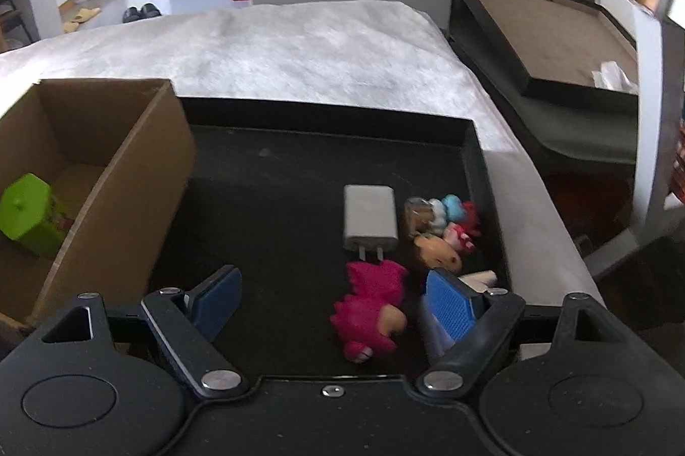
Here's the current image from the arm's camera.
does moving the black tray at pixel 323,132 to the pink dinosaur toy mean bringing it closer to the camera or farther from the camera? closer
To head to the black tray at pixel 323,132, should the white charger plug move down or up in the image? up
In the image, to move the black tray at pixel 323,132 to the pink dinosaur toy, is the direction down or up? down
